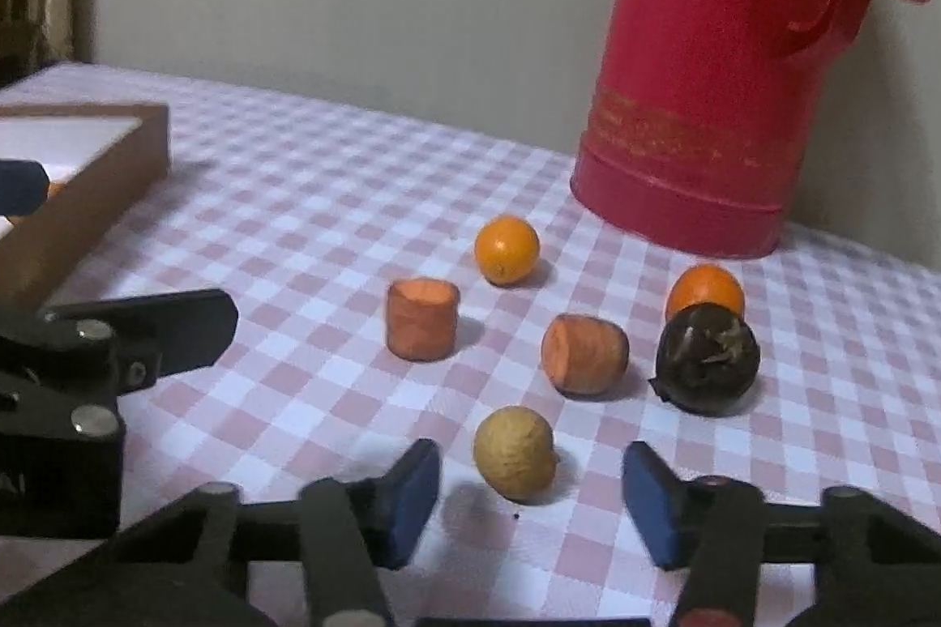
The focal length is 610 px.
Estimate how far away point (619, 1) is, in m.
0.34
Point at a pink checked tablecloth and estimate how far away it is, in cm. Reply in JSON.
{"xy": [913, 410], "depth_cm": 26.0}
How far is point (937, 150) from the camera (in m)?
0.41
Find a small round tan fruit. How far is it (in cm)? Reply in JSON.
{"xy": [515, 452], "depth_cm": 17.1}
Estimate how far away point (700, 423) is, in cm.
22.9
